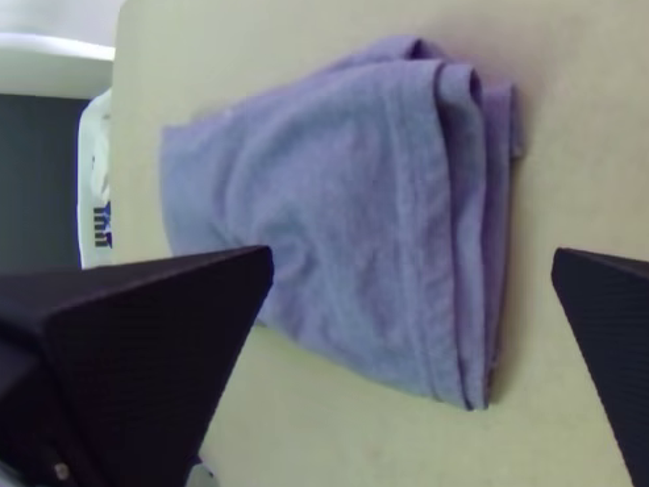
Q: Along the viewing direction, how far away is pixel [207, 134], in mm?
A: 296 millimetres
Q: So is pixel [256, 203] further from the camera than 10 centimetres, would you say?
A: yep
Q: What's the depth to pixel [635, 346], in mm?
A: 66 millimetres
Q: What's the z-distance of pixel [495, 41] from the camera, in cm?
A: 17.2 centimetres
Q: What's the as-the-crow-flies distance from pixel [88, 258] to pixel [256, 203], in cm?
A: 98.0 centimetres
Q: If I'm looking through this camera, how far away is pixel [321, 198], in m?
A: 0.214 metres
